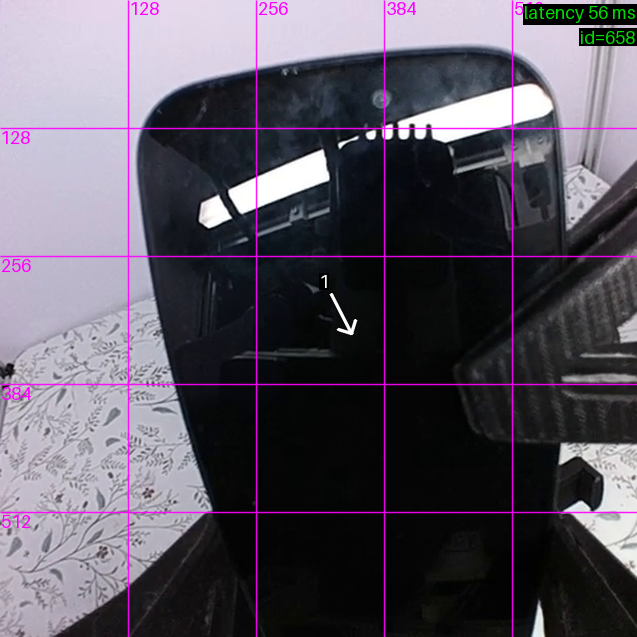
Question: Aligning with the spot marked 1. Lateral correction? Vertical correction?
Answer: 0.006 m to the left / 0.053 m up

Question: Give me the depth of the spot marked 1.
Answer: 0.073 m

